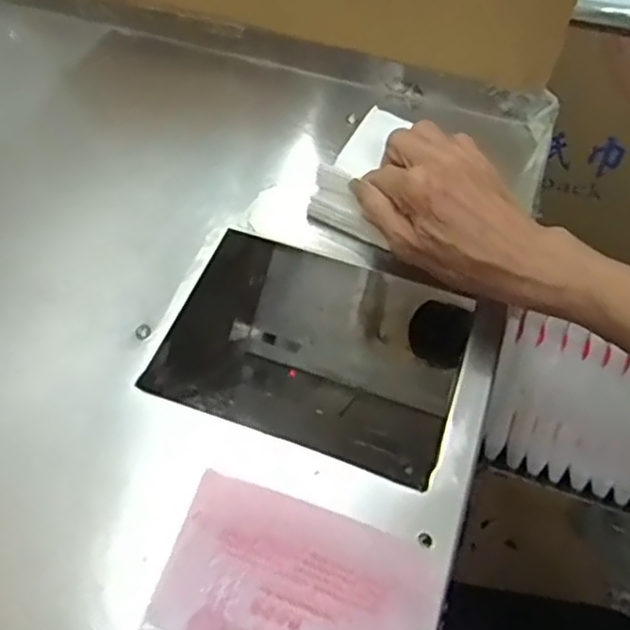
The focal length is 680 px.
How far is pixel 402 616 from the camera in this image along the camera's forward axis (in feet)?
1.11

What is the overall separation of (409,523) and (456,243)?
147 millimetres

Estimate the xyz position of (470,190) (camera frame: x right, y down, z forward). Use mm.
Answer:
(90, -72, 383)

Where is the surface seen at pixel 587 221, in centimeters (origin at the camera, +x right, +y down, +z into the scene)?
(29.0, -10.2, 71.2)

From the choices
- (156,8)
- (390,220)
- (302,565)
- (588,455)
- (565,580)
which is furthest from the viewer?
(565,580)

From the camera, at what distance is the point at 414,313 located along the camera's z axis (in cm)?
56.2

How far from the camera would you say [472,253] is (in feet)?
1.24

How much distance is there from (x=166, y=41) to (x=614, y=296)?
42.6 cm

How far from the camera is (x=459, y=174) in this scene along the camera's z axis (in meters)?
0.38

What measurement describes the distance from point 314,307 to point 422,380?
0.11m

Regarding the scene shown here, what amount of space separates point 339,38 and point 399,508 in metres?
0.35

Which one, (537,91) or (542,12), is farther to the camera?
(537,91)

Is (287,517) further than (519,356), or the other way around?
(519,356)

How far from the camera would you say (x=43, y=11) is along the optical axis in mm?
583

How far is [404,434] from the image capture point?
0.51 m

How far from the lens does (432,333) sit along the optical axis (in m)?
0.56

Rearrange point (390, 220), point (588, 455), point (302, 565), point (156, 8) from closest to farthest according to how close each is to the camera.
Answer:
point (302, 565) < point (390, 220) < point (588, 455) < point (156, 8)

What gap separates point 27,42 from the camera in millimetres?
575

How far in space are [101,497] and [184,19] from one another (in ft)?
1.36

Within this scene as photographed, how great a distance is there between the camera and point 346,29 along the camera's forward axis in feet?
1.64

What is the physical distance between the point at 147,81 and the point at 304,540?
0.41 m

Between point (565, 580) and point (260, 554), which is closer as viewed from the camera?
point (260, 554)

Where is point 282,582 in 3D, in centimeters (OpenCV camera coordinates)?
(-1.5, 12.1, 34.5)
